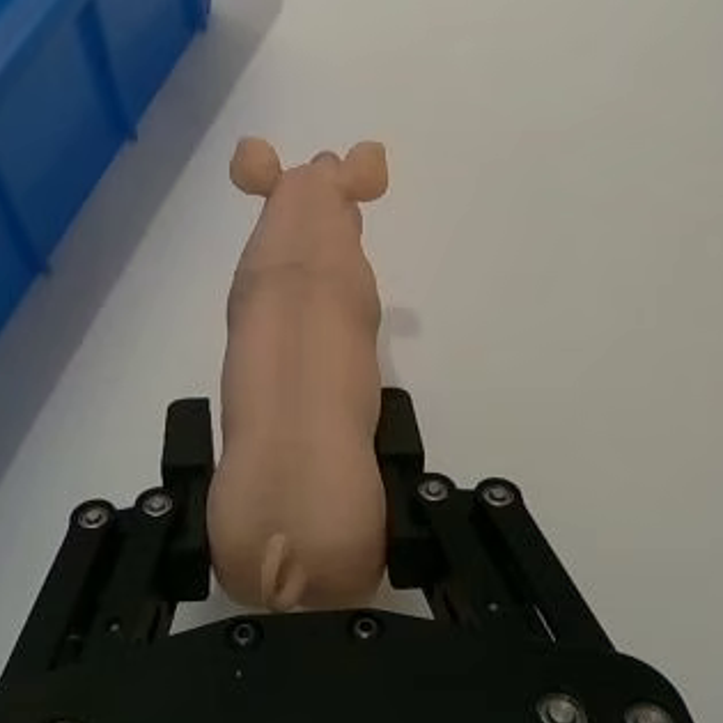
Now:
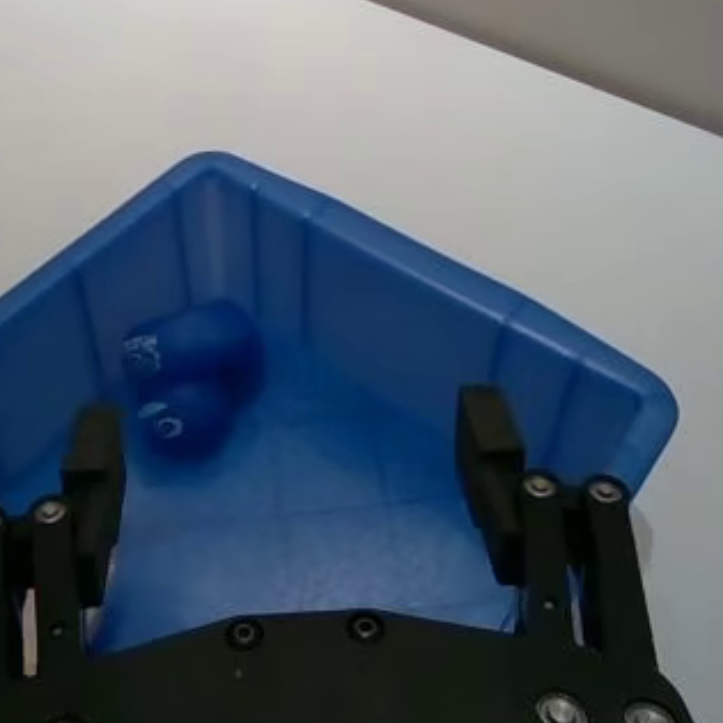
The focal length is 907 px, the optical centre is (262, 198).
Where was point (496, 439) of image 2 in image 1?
on the gripper
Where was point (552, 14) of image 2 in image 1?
out of view
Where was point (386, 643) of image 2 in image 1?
on the gripper
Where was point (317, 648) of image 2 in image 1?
on the gripper
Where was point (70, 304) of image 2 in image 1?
out of view
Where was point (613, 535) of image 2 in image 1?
on the gripper
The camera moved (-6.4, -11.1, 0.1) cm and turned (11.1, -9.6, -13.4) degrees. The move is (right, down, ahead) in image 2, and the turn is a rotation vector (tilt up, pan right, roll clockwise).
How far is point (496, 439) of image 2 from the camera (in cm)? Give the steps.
In image 1: it moves with the camera, so can't triangulate
Estimated depth ≈ 15.8 cm
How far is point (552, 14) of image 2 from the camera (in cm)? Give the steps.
In image 1: out of view, so can't triangulate
Estimated depth ≈ 47.8 cm
